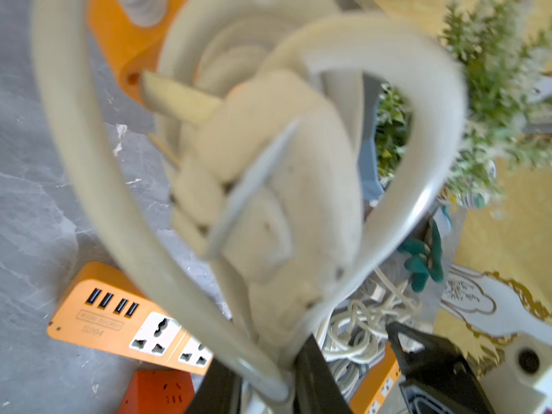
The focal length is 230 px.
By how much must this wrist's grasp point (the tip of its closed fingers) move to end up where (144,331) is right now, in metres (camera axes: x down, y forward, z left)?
(0.055, 0.105, 0.112)

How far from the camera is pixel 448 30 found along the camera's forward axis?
0.155 m

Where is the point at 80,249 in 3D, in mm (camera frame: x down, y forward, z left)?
(33, 189, 167)

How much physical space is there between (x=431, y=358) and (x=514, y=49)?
10.54 inches

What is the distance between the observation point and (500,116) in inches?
5.54

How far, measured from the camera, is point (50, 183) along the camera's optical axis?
0.556ft

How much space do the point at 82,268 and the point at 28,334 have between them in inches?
2.48

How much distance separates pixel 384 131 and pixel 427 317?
59.8 centimetres

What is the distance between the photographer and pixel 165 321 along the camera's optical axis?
0.210m

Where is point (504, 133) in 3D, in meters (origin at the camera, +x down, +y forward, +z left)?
(-0.042, 0.146, -0.138)

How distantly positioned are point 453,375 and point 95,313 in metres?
0.344

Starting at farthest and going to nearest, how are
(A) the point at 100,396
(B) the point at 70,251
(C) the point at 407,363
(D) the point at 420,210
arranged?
(C) the point at 407,363, (A) the point at 100,396, (B) the point at 70,251, (D) the point at 420,210

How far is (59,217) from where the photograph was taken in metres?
0.177

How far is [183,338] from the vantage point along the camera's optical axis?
0.222 m

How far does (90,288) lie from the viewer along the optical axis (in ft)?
0.571

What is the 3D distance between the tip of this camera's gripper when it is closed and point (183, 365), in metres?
0.188

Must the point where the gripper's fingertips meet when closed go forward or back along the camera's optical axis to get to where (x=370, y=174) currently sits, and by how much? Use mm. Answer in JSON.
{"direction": "forward", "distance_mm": 91}

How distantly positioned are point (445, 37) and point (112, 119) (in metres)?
0.250

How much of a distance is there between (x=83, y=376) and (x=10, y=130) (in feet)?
0.679

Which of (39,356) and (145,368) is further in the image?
(145,368)

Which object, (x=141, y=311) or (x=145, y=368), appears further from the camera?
(x=145, y=368)

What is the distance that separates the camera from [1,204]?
6.20 inches

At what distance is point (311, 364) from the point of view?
71mm

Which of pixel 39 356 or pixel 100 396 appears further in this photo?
pixel 100 396

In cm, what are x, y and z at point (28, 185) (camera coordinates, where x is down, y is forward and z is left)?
(-1.5, 16.3, 18.6)

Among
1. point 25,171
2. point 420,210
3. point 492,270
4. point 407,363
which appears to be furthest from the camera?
point 492,270

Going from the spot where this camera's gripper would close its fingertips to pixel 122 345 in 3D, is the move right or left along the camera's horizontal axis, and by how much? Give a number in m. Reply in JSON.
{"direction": "left", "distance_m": 0.127}
